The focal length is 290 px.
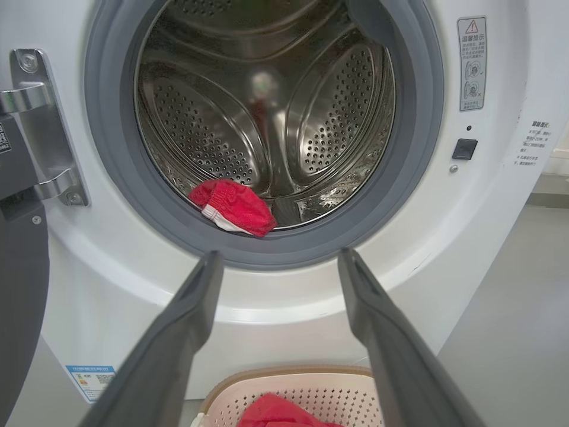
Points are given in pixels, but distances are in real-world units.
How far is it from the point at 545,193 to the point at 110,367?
1830 millimetres

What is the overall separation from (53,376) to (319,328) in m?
0.48

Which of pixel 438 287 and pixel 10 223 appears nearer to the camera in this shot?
pixel 10 223

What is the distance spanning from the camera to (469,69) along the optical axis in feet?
0.86

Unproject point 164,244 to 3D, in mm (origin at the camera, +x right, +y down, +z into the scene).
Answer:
(-140, 36, 339)

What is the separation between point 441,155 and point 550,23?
13.6 centimetres

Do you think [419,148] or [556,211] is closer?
[419,148]

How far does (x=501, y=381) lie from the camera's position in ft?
1.95

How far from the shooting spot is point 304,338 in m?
0.44

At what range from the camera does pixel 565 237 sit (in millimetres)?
1187

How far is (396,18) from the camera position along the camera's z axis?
24.0cm

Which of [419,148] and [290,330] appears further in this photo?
[290,330]

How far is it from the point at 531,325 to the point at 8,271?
1071 mm

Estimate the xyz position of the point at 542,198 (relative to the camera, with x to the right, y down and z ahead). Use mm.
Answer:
(1265, -76, 1371)

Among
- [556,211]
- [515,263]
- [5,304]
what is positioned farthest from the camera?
[556,211]

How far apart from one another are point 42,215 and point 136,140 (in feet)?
0.36

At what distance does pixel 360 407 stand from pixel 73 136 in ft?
1.80

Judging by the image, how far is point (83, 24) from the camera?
0.23 metres

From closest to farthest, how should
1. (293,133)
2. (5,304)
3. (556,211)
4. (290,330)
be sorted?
(5,304), (290,330), (293,133), (556,211)

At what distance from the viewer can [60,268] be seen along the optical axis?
31.7cm

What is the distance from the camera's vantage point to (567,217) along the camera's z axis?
1.33 metres

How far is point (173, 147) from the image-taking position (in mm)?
627

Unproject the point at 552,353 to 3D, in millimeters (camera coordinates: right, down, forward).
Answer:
(679, 352, 677)
